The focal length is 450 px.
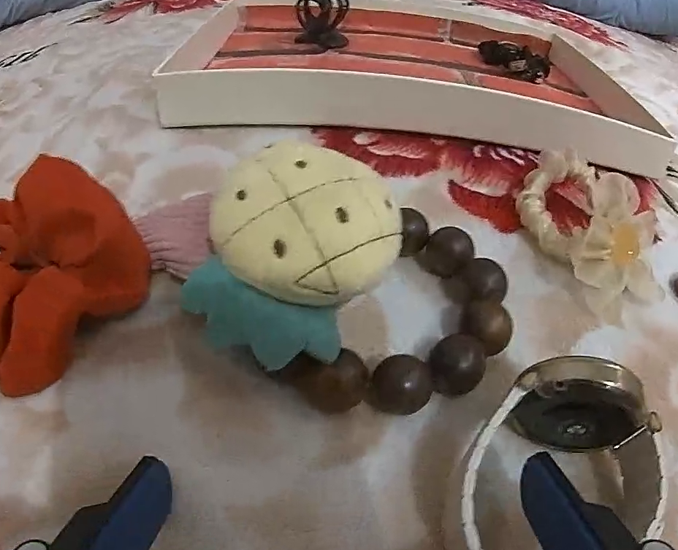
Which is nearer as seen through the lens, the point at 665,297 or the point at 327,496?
the point at 327,496

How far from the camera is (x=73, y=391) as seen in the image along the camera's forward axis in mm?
129

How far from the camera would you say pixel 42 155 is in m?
0.13

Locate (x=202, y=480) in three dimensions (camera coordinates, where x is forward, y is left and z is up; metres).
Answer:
(0.113, 0.039, -0.057)

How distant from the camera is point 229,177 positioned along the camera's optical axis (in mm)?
138

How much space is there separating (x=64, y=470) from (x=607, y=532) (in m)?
0.14

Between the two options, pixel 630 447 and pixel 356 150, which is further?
pixel 356 150

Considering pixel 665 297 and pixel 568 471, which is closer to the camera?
pixel 568 471

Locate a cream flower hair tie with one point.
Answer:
(589, 215)

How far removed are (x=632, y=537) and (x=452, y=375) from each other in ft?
0.25

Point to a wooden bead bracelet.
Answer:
(446, 317)

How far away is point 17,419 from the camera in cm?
11.9

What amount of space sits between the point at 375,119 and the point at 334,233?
142mm

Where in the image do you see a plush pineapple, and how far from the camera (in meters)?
(304,237), 0.125 meters

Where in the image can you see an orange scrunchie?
[41, 281]

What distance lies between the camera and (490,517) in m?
0.11

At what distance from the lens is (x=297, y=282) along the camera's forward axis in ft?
0.41

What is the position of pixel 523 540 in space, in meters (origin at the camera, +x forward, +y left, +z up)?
(0.102, -0.052, -0.073)

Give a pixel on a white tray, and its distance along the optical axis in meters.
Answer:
(402, 98), 0.233 meters

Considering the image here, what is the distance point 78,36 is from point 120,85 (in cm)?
27.9

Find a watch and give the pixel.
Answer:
(578,412)

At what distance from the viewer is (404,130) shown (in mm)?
251

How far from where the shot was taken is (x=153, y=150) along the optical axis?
23.0 centimetres
